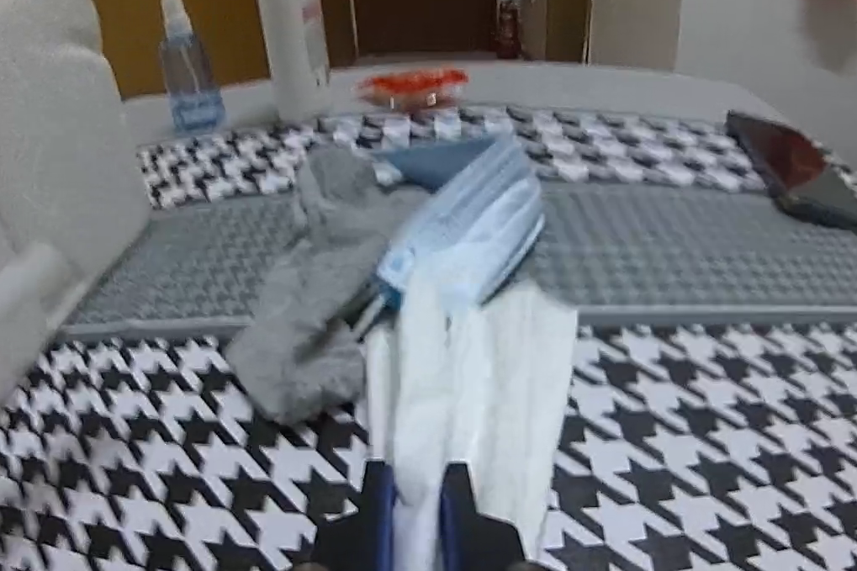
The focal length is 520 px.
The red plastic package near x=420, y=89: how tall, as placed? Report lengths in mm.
Approx. 24 millimeters
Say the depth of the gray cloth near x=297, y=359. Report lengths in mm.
Approx. 161 millimeters
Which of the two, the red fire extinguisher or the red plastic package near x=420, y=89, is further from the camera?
The red fire extinguisher
